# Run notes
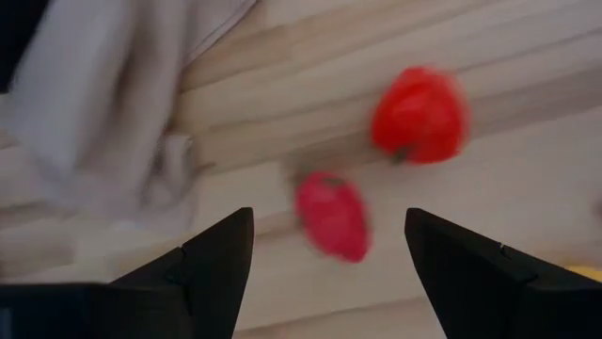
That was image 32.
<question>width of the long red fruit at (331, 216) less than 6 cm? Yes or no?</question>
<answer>yes</answer>
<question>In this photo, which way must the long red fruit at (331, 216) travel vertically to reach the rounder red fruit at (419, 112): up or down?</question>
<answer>up</answer>
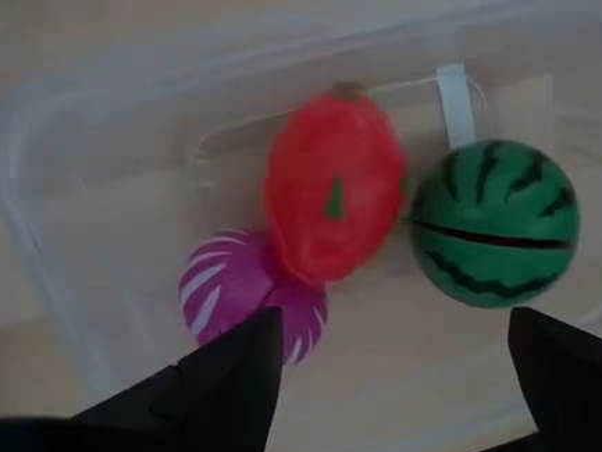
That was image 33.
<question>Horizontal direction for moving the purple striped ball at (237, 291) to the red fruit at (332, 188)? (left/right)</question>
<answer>right</answer>
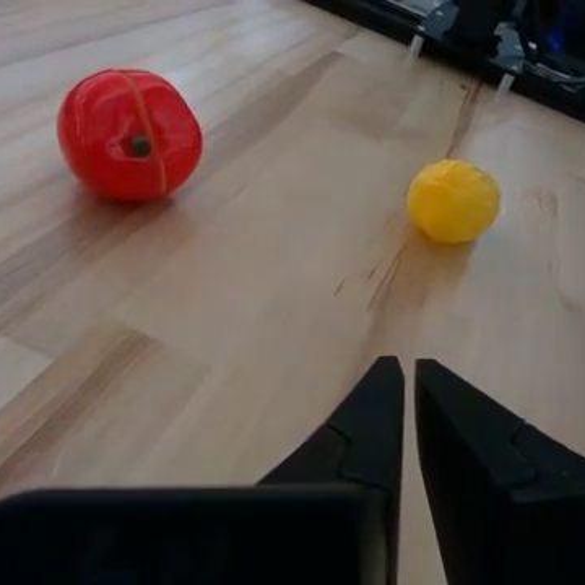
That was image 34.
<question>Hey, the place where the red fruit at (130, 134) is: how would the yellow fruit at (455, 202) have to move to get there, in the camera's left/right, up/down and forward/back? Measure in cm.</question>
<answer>left: 14.7 cm, up: 1.8 cm, back: 6.1 cm</answer>
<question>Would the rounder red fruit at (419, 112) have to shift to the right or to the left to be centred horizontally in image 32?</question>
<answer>left</answer>
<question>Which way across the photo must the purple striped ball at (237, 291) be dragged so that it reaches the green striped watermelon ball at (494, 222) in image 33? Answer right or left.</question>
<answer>right</answer>
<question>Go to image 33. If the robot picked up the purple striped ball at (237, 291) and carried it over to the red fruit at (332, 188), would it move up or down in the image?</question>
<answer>up</answer>
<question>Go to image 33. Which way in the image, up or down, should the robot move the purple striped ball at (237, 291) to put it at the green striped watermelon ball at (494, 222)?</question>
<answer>up</answer>
